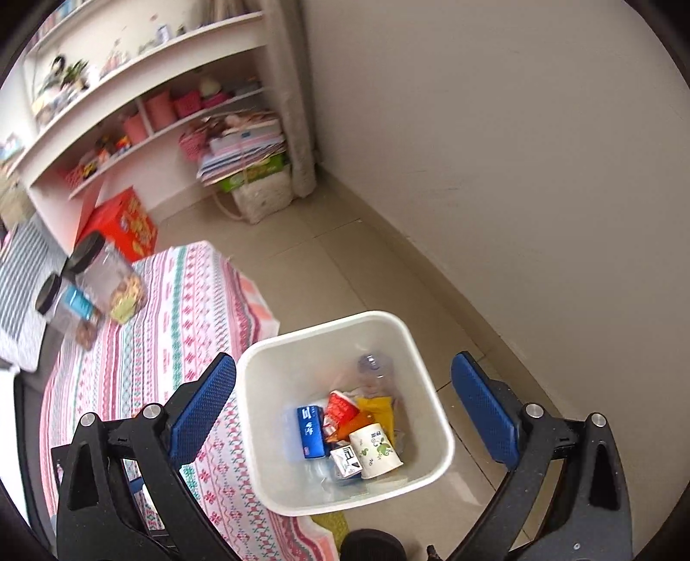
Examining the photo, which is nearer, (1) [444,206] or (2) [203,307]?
(2) [203,307]

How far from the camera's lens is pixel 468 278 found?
1.658 feet

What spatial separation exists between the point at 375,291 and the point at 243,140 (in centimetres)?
64.8

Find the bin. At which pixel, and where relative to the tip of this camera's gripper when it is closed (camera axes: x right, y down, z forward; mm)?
(267, 431), offset (-106, 164, 175)

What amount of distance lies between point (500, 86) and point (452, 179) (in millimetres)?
207

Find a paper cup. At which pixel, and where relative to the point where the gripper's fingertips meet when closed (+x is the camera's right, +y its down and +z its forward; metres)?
[375,451], offset (0.043, 0.216, 0.208)

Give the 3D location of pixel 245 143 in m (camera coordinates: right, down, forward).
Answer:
(-0.333, -0.457, 0.752)

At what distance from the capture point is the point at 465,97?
30.6cm

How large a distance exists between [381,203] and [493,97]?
46.4cm

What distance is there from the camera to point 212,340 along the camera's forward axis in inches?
13.26

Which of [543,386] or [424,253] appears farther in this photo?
[424,253]

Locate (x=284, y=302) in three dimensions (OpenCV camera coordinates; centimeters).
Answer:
(-16.2, 5.5, 69.2)

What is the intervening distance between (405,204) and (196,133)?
863mm

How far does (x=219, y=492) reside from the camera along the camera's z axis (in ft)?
0.66

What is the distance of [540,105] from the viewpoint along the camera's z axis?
0.21 m

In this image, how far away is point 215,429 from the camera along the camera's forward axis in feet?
0.83

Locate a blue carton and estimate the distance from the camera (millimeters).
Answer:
(310, 433), 414 millimeters

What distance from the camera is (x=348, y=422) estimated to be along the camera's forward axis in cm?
41.3

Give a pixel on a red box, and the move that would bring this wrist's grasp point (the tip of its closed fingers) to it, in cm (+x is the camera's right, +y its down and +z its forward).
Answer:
(125, 224), offset (-84.8, -25.6, 61.1)

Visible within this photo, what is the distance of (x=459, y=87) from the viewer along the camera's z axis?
0.995 feet
